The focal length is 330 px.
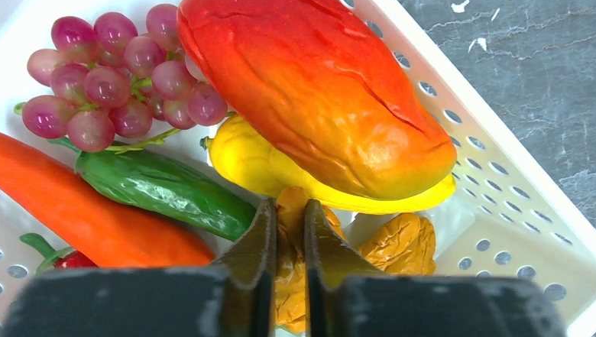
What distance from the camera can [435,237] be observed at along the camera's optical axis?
0.676ft

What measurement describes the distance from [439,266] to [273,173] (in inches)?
4.98

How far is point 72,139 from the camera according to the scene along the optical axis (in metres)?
0.14

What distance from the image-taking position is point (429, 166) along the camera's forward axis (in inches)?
4.62

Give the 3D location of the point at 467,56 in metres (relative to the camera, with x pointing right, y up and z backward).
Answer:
(0.100, 0.066, -0.193)

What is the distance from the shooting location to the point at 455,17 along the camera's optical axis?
18.9 centimetres

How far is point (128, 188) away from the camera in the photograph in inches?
6.20

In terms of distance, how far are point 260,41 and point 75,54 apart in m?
0.10

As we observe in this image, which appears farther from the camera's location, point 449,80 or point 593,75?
point 593,75

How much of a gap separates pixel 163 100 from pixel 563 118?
0.776ft

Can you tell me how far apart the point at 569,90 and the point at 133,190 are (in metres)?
0.26

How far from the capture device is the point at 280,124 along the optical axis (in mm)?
107

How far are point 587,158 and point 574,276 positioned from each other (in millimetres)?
112

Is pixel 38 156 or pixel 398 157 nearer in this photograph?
pixel 398 157

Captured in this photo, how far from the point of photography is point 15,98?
17.2 cm

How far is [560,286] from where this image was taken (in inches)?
5.66

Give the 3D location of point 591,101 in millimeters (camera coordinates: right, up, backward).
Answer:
(184, 42, -205)

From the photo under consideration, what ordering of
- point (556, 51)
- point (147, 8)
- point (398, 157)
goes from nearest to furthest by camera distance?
point (398, 157) < point (147, 8) < point (556, 51)

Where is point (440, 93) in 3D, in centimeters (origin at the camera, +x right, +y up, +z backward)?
(5.1, 2.7, -11.8)

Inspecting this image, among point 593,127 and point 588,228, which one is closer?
point 588,228

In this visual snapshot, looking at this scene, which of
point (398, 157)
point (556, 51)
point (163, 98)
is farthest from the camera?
point (556, 51)

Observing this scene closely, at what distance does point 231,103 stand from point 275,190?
0.173ft

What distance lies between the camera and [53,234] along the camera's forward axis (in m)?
0.18
